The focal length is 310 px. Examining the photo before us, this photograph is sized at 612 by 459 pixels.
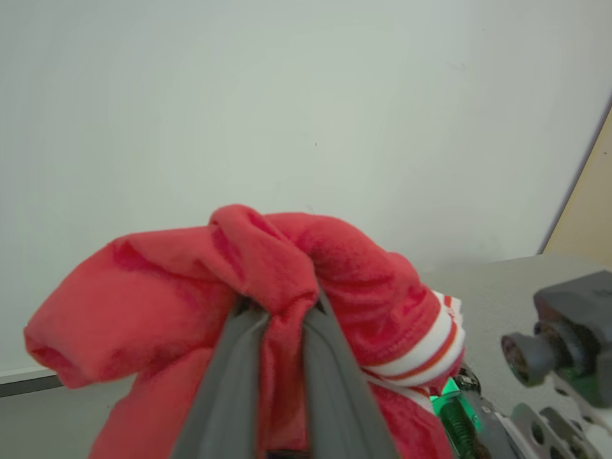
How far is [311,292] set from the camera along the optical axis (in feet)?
0.284

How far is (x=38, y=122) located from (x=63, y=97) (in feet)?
0.195

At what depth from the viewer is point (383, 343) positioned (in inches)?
4.59

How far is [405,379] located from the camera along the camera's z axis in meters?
0.124

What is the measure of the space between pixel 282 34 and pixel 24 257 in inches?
26.03

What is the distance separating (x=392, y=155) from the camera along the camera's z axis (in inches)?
35.38

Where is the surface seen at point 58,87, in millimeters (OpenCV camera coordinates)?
(-404, -236, 469)

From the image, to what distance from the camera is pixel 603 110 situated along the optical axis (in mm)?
1397

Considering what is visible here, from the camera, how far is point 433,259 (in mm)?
1176

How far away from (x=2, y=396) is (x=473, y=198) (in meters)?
1.460

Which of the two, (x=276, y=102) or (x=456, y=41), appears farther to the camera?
(x=456, y=41)

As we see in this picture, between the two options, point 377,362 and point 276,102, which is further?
point 276,102

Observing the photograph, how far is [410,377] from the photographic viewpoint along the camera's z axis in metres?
0.124

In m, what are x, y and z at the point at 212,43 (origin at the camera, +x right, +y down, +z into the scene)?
(-0.172, -0.345, 0.569)

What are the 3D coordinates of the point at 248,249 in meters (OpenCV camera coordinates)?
(-0.016, 0.006, 0.085)

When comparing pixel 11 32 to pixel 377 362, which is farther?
pixel 11 32

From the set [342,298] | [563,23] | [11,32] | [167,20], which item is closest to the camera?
[342,298]

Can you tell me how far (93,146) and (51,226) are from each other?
172 millimetres

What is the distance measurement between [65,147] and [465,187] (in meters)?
1.138

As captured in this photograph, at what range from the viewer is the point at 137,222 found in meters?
0.607

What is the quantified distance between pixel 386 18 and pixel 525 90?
63.4 cm

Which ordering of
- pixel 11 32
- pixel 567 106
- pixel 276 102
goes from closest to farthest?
pixel 11 32
pixel 276 102
pixel 567 106

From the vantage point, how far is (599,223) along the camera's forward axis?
1293 mm
